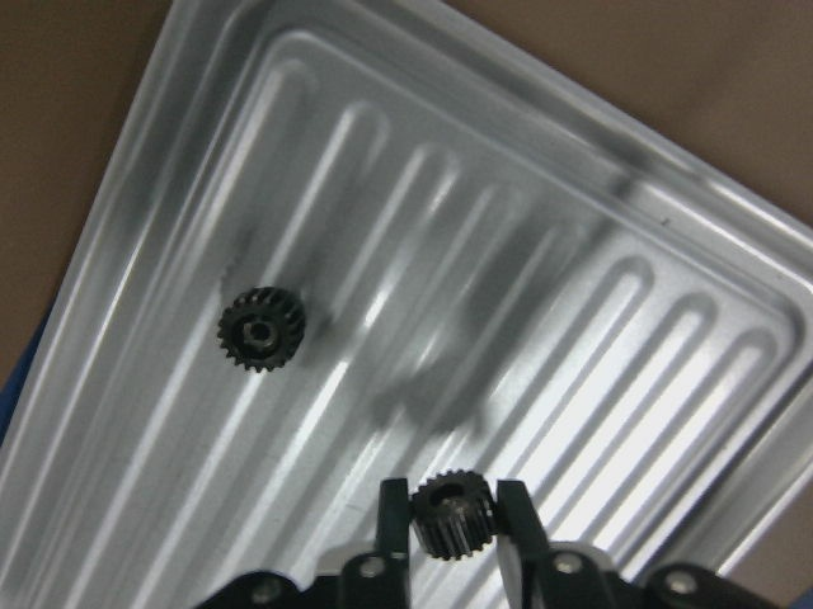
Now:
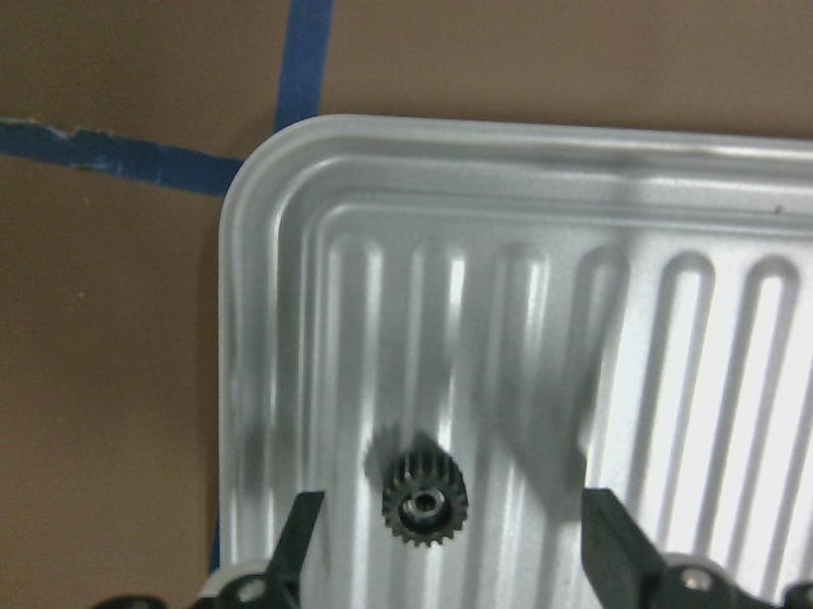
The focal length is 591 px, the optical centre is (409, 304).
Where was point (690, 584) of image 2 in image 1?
on the gripper
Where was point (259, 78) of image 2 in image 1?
out of view
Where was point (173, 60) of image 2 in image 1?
out of view
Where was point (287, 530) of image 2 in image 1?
on the gripper
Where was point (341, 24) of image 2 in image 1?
out of view
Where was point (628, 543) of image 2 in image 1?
on the gripper
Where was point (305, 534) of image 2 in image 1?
on the gripper
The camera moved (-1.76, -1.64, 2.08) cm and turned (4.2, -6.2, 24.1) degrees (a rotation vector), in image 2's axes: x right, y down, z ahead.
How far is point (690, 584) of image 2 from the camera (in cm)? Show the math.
Match in image 1: it moves with the camera, so can't triangulate
Depth by eye ≈ 10.5 cm
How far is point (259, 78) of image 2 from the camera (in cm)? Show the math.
Match in image 1: out of view, so can't triangulate
Depth by eye ≈ 14.0 cm
